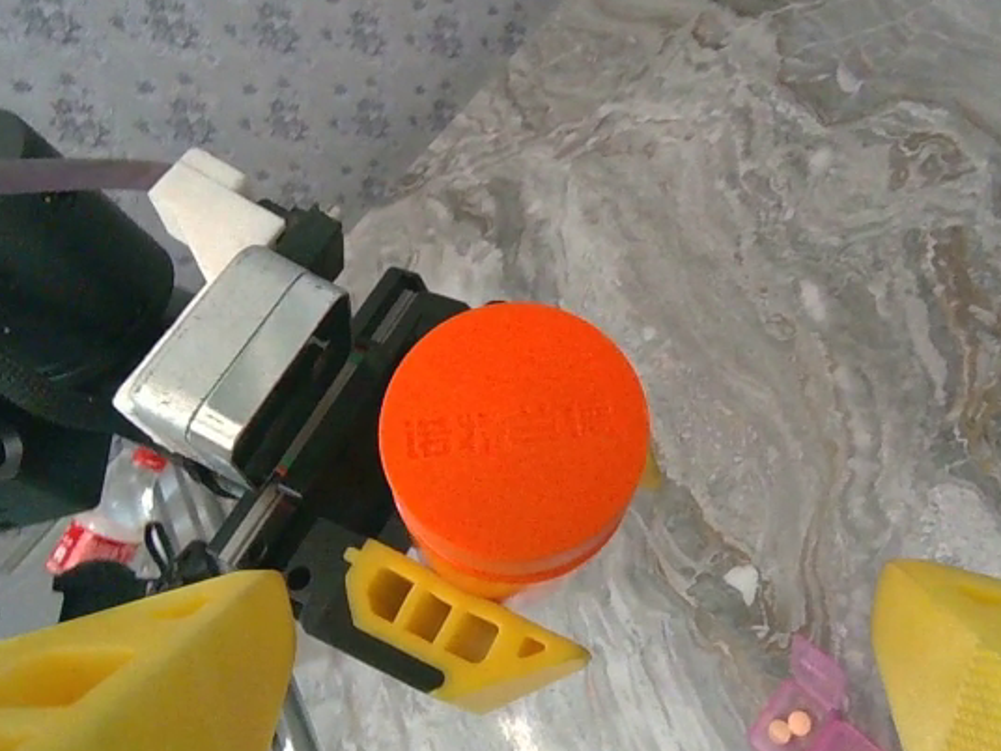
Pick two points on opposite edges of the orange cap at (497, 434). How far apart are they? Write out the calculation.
Physical size ≈ 4.8 cm
Opposite edges: (388, 387), (632, 492)
Size in the image = √((632 − 388)² + (492 − 387)²) = 266 px
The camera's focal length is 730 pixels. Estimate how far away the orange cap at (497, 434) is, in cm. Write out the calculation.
Depth = focal length × physical size ÷ size in the image = 730 × 4.8 ÷ 266 = 13.2 cm
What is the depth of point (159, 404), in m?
0.14
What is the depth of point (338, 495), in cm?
19.6
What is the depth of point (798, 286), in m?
0.48
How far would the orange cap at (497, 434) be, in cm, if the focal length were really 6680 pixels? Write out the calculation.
Depth = focal length × physical size ÷ size in the image = 6680 × 4.8 ÷ 266 = 120.5 cm
